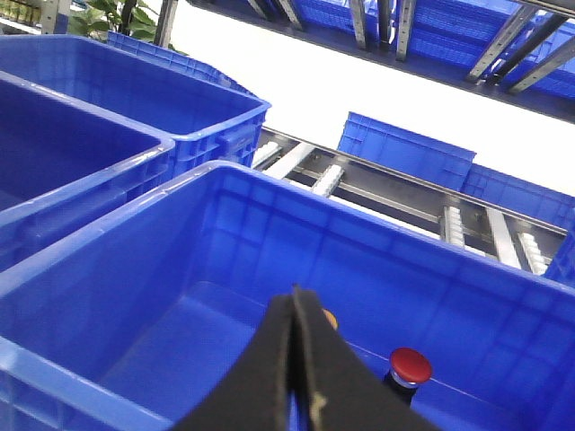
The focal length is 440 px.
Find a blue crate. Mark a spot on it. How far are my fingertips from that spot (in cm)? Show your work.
Where the fingertips would meet: at (295, 326), depth ≈ 11.7 cm
Blue crate: at (434, 161), depth ≈ 146.2 cm
Forward = object depth - fingertip depth = 146.2 - 11.7 = 134.5 cm
Right of the fingertips ≈ 49.0 cm
Down from the fingertips ≈ -17.7 cm
Distance = √(forward² + right² + down²) = √(134.5² + 49.0² + (-17.7)²) = 144.2 cm
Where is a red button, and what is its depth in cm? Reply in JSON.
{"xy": [410, 364], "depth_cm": 41.2}
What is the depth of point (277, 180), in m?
0.484
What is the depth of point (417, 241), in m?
0.450
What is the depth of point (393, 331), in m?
0.494
